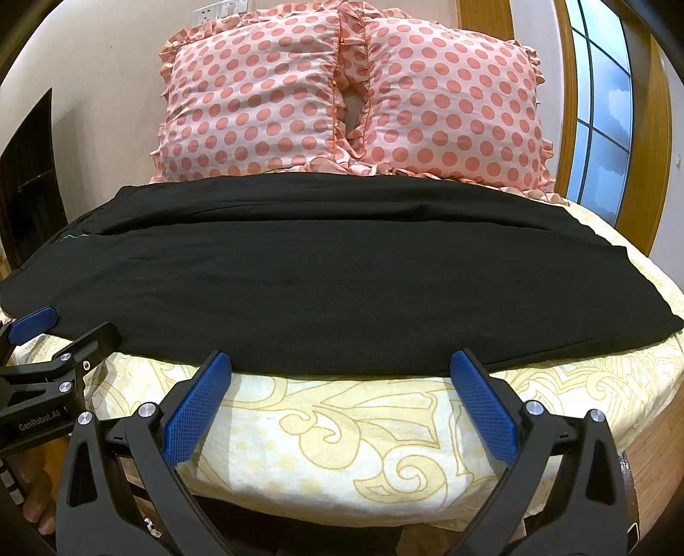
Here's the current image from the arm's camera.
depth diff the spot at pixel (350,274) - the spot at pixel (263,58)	-20.9 cm
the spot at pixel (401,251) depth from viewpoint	19.4 cm
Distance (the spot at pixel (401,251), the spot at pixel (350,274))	4.8 cm
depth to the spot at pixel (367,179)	33.6 cm
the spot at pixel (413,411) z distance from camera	9.5 cm
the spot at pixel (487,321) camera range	12.8 cm
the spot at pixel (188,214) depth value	26.4 cm
